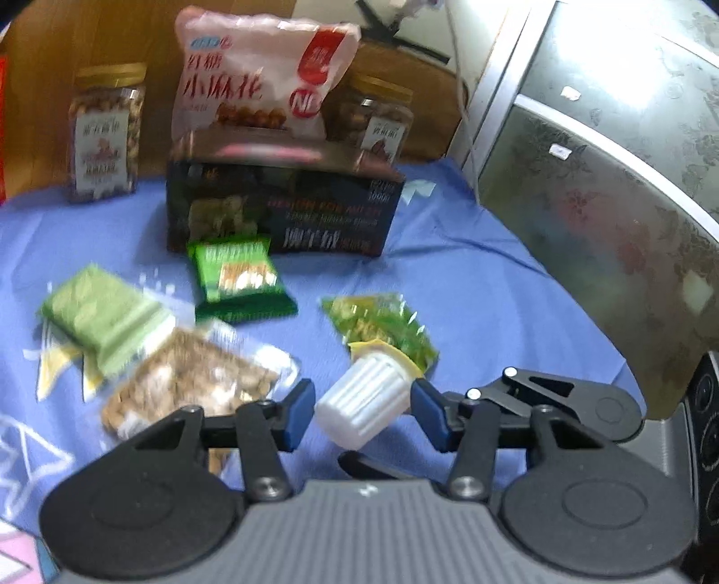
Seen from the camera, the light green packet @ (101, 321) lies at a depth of 15.0 cm.
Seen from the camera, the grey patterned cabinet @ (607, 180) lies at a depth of 42.4 cm.
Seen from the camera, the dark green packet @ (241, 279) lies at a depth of 21.7 cm.
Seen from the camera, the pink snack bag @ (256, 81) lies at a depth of 30.9 cm.
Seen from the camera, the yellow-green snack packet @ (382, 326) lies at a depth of 24.6 cm.
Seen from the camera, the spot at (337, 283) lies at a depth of 27.8 cm.
